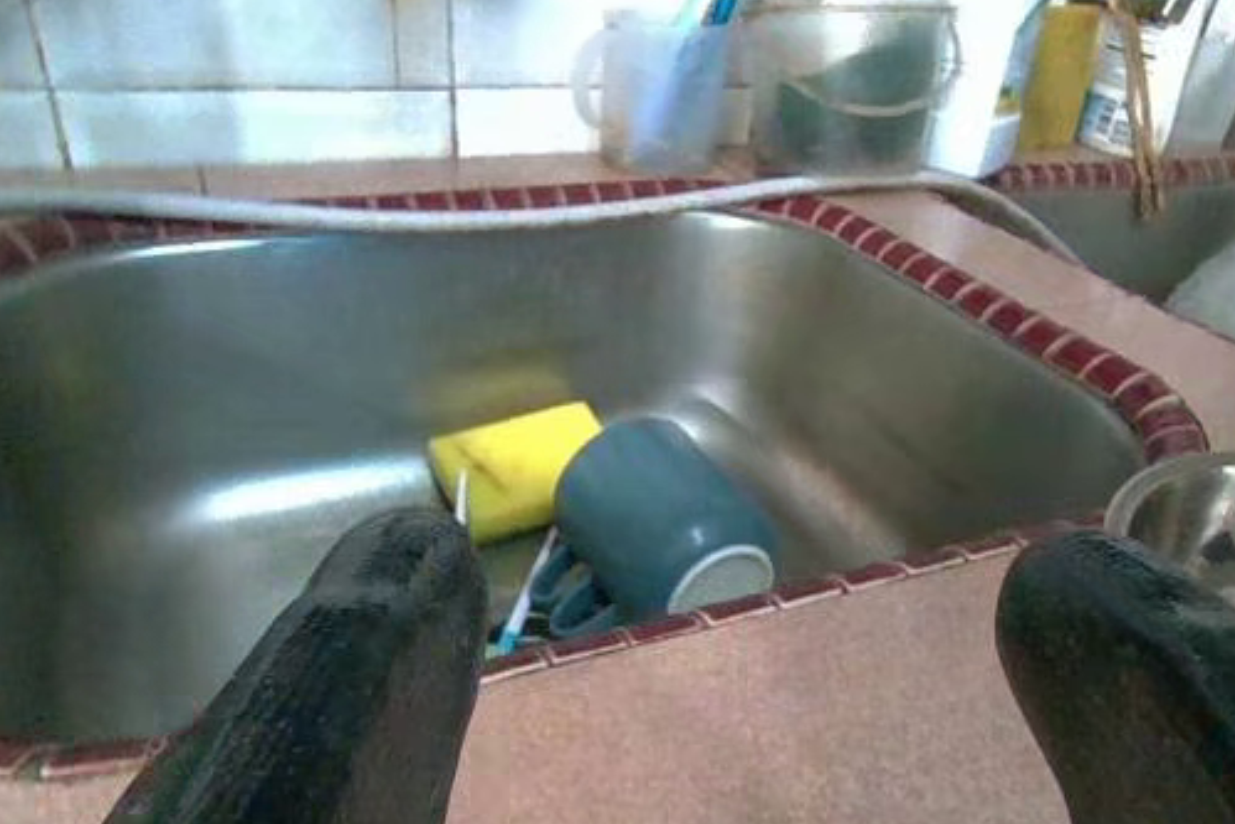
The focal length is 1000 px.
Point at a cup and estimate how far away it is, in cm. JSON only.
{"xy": [664, 70], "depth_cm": 52.7}
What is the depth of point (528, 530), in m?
0.520
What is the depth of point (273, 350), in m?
0.481
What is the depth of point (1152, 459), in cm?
35.3
